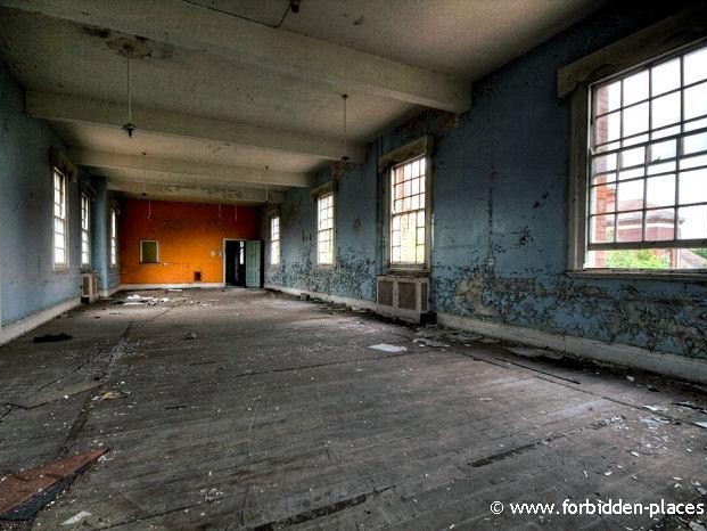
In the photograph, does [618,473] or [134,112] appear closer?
[618,473]

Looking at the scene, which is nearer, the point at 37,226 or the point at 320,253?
the point at 37,226

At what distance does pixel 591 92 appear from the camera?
3.75 meters

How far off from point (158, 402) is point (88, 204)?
29.6 feet

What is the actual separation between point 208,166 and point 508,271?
7.77m

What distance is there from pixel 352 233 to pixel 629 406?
6247 millimetres

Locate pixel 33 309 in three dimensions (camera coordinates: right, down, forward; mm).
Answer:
(-4813, 659, 5245)

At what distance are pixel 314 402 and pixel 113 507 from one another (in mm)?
1317

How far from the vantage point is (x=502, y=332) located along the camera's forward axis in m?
4.62

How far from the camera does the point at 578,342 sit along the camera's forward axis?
3.77 metres

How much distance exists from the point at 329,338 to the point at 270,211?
9753 millimetres

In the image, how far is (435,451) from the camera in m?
1.85

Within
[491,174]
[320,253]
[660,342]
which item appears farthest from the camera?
[320,253]

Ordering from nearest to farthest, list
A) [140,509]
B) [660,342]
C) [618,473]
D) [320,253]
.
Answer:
[140,509]
[618,473]
[660,342]
[320,253]

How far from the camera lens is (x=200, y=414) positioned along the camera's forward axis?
2.30 meters

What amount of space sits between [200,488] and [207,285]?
13770mm

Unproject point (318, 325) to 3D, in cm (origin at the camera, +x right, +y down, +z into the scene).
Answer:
(-57, 96, 574)

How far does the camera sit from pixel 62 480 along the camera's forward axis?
154cm

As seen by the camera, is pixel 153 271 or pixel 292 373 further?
pixel 153 271

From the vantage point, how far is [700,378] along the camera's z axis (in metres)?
2.92

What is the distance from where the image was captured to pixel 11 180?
4517 mm

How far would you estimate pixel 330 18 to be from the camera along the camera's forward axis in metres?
3.66

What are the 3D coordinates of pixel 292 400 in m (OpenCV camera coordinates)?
(-0.44, 0.97, 2.55)
